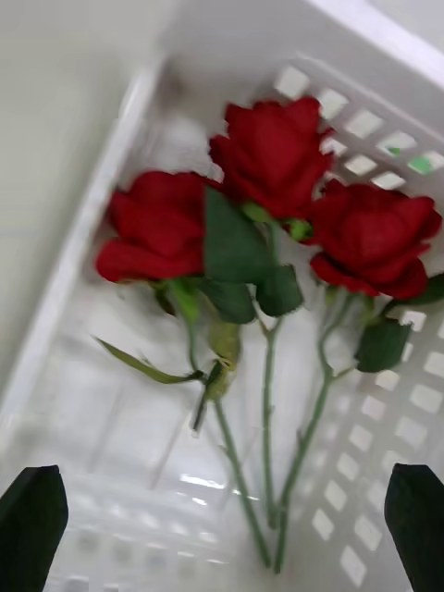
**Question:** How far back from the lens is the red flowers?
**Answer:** 20.2 cm.

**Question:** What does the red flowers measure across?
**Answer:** 6.1 cm.

